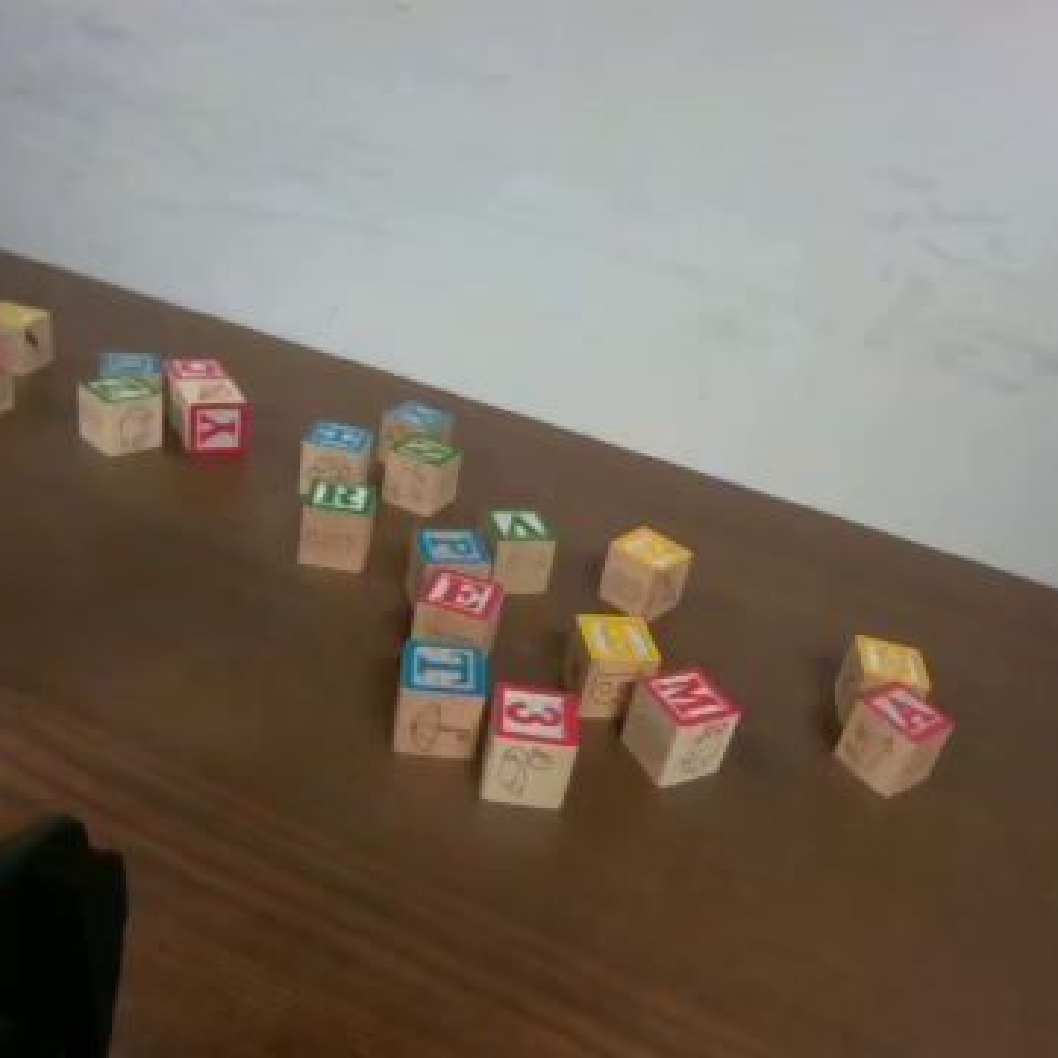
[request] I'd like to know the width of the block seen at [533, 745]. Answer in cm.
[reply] 2.9 centimeters
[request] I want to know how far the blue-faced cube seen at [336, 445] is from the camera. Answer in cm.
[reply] 48.5 centimeters
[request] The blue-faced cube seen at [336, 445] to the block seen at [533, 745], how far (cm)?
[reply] 22.3 centimeters
